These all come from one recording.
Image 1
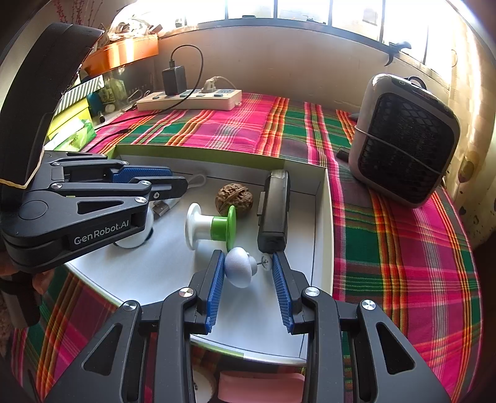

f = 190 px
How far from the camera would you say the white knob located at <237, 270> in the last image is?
4.1in
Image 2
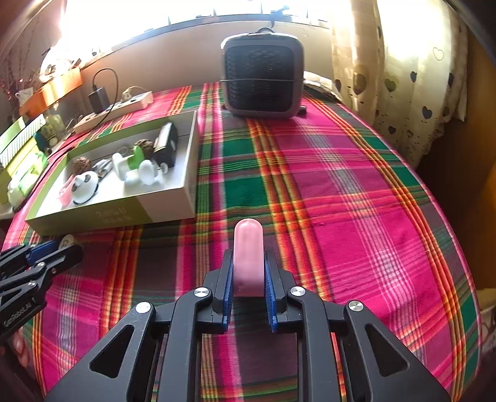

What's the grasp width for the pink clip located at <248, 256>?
0.7in
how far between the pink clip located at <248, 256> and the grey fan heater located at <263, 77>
8.9in
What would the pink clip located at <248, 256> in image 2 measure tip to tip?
1.9in
